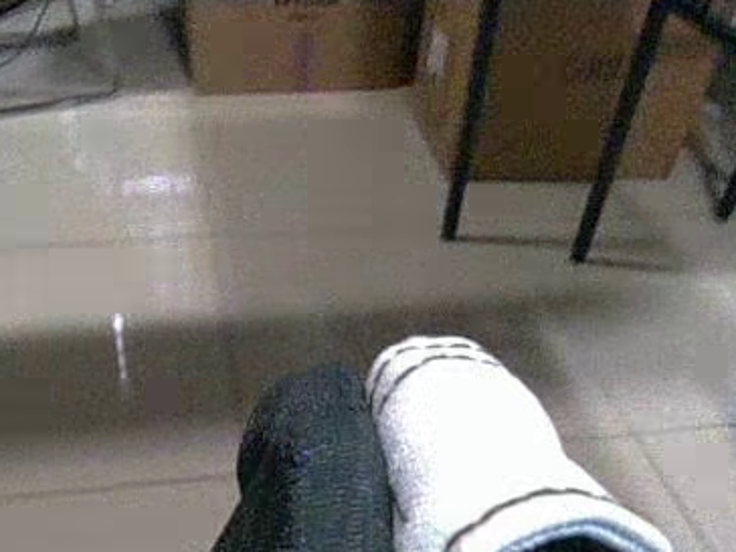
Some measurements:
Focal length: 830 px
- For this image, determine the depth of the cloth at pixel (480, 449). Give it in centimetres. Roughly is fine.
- roughly 7 centimetres
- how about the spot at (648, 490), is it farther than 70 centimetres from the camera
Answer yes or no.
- yes
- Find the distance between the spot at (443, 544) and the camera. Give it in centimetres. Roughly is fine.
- roughly 6 centimetres
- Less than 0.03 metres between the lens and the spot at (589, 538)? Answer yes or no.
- no
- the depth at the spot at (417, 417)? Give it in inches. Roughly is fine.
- roughly 3 inches
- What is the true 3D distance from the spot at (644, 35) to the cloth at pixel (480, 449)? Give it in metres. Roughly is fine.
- roughly 1.32 metres
